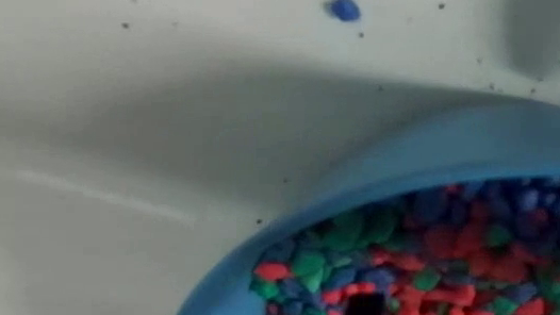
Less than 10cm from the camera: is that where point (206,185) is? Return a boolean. false
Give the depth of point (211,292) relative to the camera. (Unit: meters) 0.169
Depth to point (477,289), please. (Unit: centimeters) 19.5
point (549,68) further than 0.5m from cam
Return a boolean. false
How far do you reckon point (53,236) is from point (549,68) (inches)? 6.2
